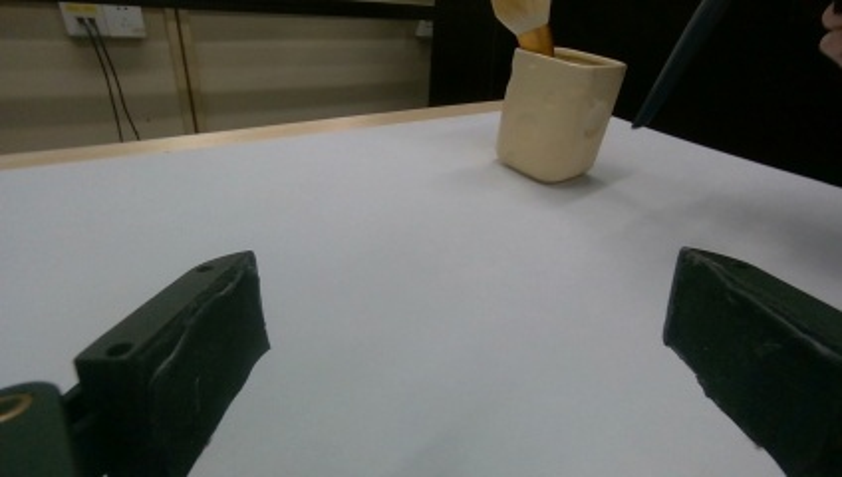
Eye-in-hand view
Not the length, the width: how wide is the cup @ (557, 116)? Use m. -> 0.097
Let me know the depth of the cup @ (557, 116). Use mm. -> 371
